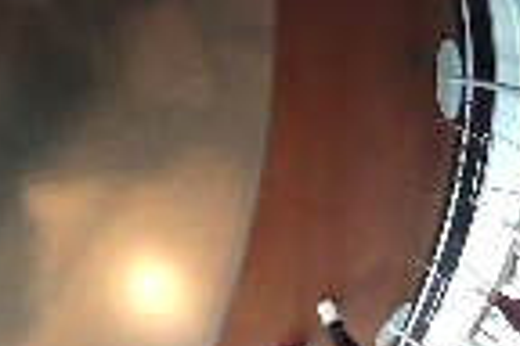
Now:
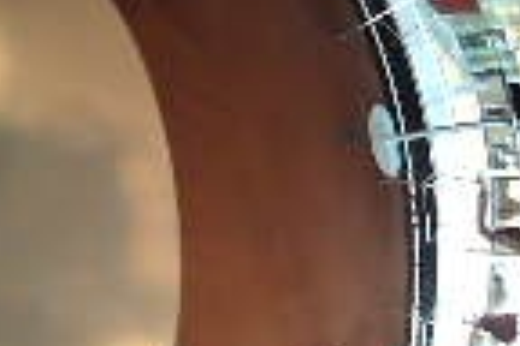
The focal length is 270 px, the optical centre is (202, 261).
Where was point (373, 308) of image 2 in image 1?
[397, 251]
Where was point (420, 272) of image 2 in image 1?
[451, 227]
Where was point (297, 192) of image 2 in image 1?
[351, 106]
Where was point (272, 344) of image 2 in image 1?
[290, 268]
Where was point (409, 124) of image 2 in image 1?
[477, 70]
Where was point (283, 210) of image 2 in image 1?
[332, 123]
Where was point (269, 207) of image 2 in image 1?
[317, 115]
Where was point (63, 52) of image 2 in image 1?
out of view
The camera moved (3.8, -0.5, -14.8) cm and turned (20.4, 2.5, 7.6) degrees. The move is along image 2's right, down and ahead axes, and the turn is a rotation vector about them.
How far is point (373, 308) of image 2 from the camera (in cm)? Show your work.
Same point in image 1: (397, 251)
Lens distortion: too large to triangulate
Depth ~ 191.8 cm
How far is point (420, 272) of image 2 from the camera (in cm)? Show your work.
Same point in image 1: (451, 227)
Lens distortion: too large to triangulate
Depth ~ 213.9 cm
